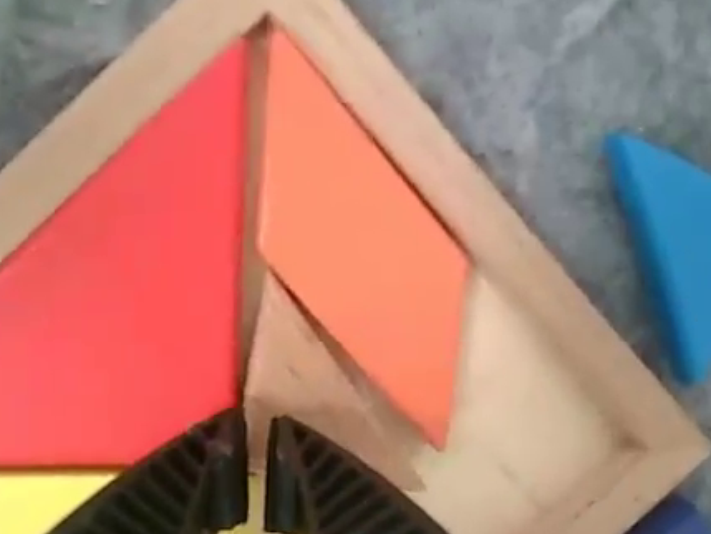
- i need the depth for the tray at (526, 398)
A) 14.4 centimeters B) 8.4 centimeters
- A
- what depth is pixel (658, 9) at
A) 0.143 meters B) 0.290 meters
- A
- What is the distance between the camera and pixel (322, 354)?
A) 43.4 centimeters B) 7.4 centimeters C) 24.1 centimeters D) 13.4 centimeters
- D
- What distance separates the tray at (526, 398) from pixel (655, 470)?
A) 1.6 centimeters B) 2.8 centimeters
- B
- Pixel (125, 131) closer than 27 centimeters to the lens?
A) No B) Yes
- B
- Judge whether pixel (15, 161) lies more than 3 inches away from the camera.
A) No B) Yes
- B
